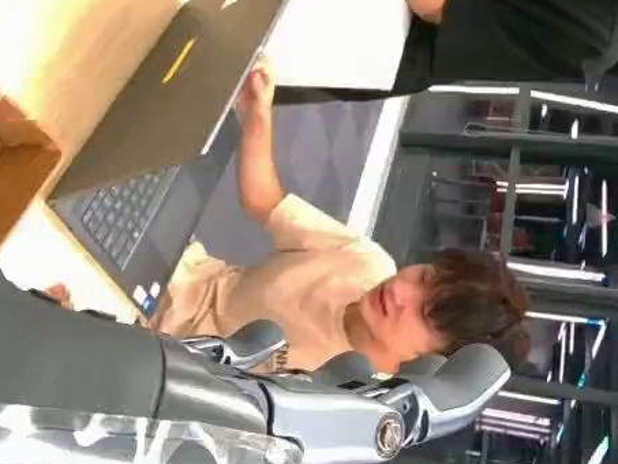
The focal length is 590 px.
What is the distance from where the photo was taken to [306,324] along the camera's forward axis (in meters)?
1.02

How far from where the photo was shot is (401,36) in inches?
35.46

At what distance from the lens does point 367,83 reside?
0.94 m

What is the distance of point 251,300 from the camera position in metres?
1.09
